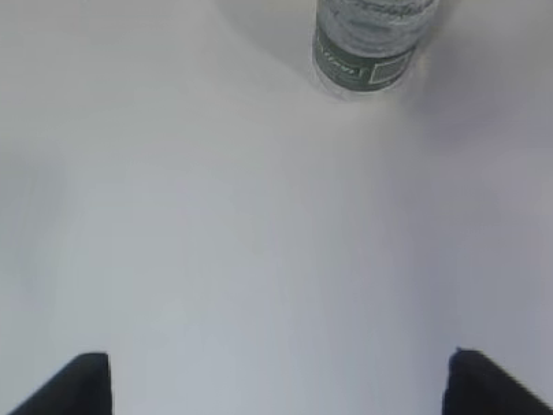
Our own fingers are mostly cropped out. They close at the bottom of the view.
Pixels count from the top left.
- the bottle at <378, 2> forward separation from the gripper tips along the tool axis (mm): 223
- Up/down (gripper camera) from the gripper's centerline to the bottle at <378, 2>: up
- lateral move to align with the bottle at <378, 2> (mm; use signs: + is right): +47
